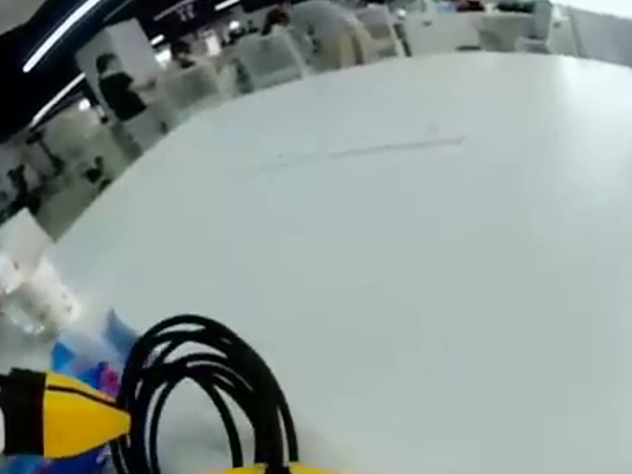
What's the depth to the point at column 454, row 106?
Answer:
The point at column 454, row 106 sits about 44.9 cm away.
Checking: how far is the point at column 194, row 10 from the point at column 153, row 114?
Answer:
Straight line: 115.9 cm.
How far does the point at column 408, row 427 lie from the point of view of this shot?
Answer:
14.2 cm.
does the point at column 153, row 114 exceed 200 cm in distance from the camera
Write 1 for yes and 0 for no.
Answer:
1
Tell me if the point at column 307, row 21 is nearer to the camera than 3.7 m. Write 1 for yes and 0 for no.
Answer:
1
